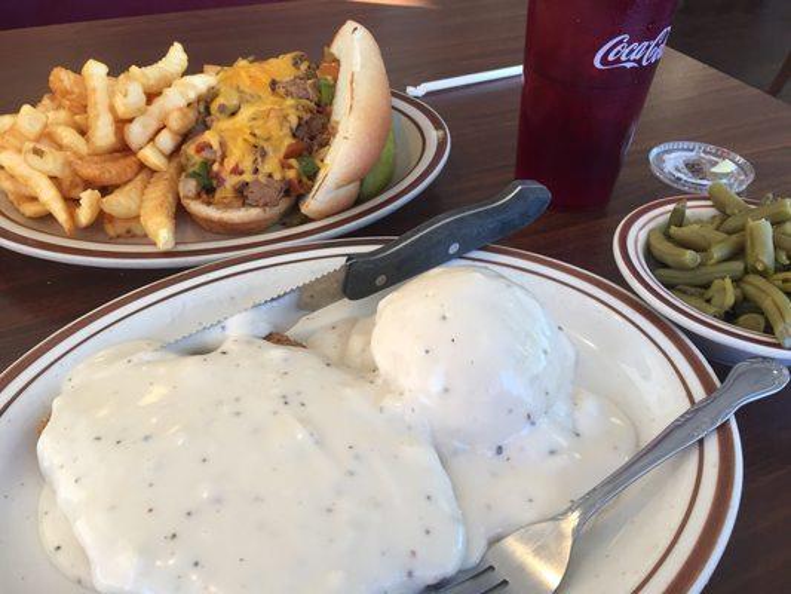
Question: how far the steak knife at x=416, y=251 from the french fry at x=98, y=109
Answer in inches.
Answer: 8.8

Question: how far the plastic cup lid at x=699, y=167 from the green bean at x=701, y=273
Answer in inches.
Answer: 6.7

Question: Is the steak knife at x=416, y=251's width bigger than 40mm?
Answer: no

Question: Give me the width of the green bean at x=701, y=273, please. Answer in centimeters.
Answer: 1.0

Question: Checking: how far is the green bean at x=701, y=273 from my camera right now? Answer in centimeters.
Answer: 55.4

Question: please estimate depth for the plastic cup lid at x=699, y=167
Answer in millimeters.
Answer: 703

